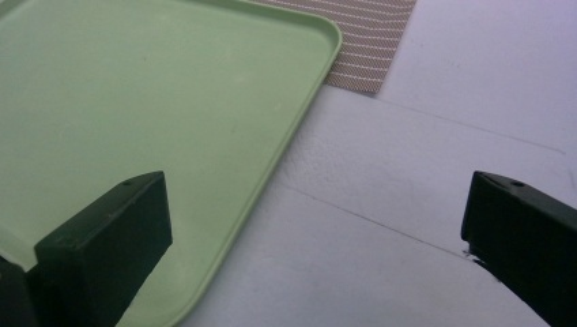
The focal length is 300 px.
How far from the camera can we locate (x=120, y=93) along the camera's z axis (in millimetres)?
253

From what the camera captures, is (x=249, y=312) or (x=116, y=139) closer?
(x=249, y=312)

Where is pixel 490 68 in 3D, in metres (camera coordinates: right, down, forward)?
(0.157, -0.073, 0.228)

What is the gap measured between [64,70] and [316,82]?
0.238 meters

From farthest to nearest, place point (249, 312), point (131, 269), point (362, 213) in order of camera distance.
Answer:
1. point (362, 213)
2. point (249, 312)
3. point (131, 269)

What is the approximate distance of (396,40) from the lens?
252mm

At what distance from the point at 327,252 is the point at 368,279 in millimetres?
26

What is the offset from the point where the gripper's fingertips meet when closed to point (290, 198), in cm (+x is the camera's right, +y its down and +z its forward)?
(-0.7, 1.6, 7.9)

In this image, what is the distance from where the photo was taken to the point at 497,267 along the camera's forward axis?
79 millimetres

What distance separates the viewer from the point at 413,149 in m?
0.200

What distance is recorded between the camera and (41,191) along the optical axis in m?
0.212

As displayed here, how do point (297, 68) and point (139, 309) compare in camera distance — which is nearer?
point (139, 309)

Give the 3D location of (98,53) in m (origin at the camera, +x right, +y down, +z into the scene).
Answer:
(-0.183, -0.105, 0.283)

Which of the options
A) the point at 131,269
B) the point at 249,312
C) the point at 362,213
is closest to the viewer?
the point at 131,269

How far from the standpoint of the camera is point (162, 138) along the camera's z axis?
22.3 centimetres

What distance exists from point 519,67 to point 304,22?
176mm

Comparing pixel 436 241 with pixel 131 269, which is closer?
pixel 131 269

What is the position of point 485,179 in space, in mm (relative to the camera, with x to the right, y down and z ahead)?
(56, 5, 83)

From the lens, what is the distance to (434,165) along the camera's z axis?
193 millimetres

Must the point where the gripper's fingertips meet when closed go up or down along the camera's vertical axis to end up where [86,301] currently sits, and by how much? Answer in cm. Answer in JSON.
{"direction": "down", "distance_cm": 2.1}

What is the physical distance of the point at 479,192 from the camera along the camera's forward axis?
0.085 m

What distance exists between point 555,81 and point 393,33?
0.406 ft

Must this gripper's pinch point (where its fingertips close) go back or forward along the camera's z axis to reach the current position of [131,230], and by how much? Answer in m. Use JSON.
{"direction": "back", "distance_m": 0.041}

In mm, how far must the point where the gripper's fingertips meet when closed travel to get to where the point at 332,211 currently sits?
78

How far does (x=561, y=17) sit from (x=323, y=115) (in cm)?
22.1

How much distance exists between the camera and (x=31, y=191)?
0.212 meters

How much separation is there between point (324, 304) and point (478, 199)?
0.105 m
